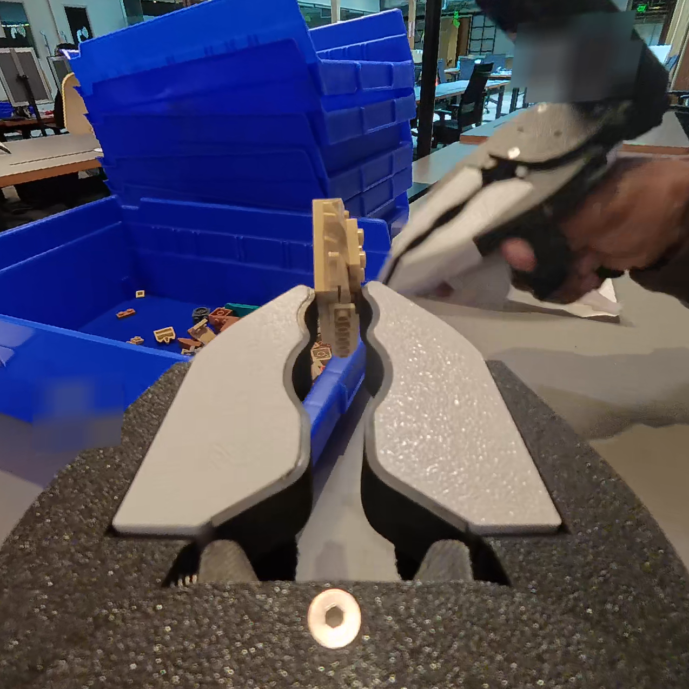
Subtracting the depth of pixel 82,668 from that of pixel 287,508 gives 0.025 m.
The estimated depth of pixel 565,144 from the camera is 0.214 m.
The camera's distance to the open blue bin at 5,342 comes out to 0.237 m.
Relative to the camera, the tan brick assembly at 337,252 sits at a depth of 0.120 m.
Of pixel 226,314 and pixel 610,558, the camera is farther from pixel 226,314.
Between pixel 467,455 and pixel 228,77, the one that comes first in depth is pixel 467,455.
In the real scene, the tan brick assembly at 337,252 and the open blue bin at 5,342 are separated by 0.219 m, point to point.
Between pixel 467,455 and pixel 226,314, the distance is 0.350 m.
